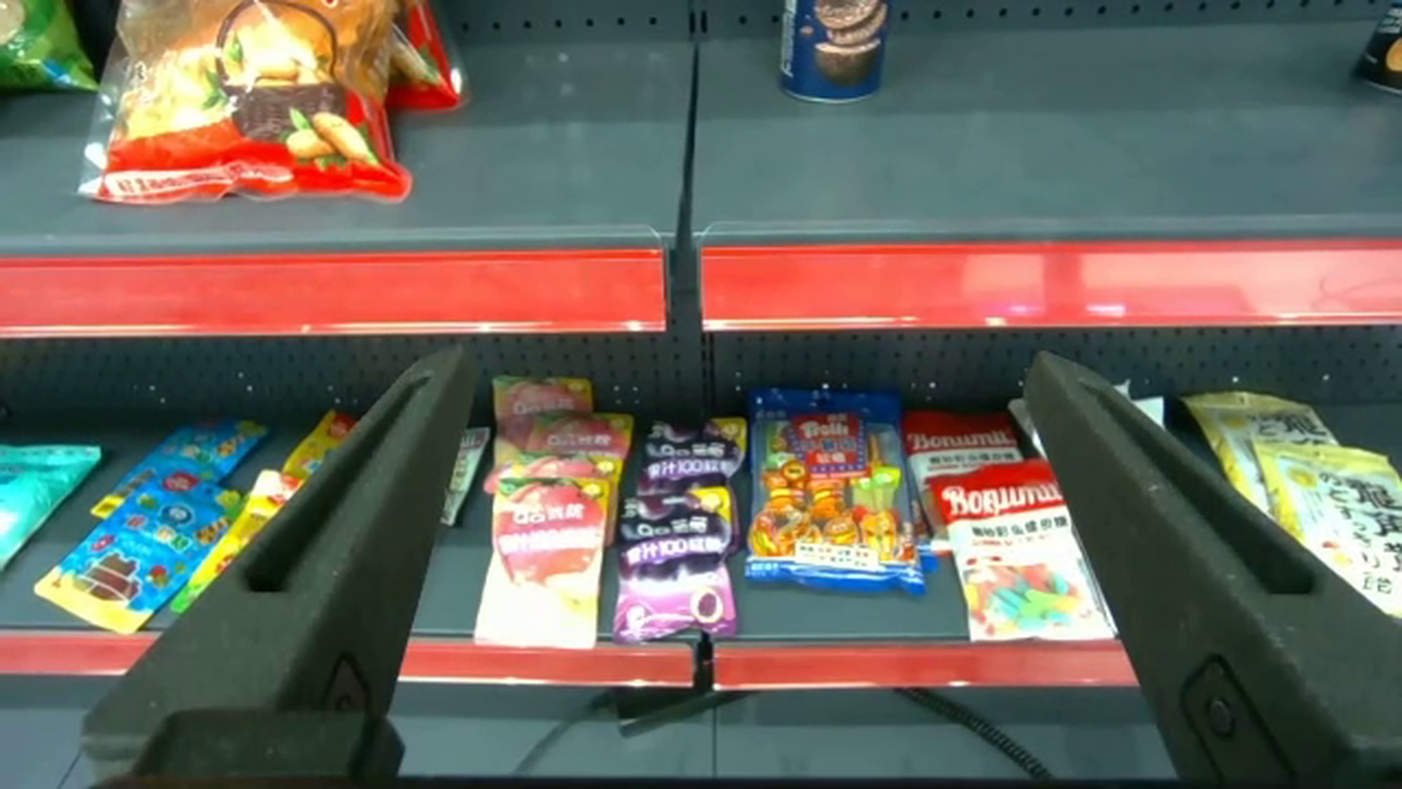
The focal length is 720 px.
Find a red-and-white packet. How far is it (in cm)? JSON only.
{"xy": [997, 549], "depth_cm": 65.1}
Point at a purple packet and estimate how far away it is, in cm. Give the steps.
Position in the image: (675, 549)
Edges: (621, 565), (724, 563)
Size in pixels = √((724 − 621)² + (565 − 563)²) = 103 px
Real size ≈ 9.5 cm
Distance from the camera = focal length × real size / size in pixels = 720 × 9.5 / 103 = 66.4 cm
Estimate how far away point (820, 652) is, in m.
0.617
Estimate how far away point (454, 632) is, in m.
0.639
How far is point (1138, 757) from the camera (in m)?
0.906
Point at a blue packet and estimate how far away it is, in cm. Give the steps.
Position in the image: (833, 487)
Edges: (752, 487), (910, 492)
Size in pixels = √((910 − 752)² + (492 − 487)²) = 158 px
Real size ≈ 15.2 cm
Distance from the camera = focal length × real size / size in pixels = 720 × 15.2 / 158 = 69.3 cm
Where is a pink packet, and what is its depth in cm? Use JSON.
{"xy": [548, 538], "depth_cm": 66.8}
